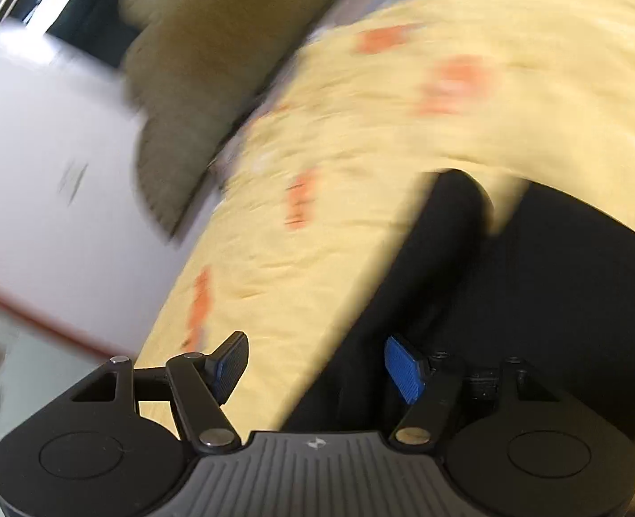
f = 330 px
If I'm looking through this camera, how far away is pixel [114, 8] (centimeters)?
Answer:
91.9 centimeters
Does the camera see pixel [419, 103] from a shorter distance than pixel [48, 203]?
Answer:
yes
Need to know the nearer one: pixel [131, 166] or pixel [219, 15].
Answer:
pixel [219, 15]
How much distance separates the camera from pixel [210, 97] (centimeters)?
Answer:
114.1 centimeters
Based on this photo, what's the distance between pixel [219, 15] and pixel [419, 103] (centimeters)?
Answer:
121.3 centimeters
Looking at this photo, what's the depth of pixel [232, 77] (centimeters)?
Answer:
113.6 centimeters
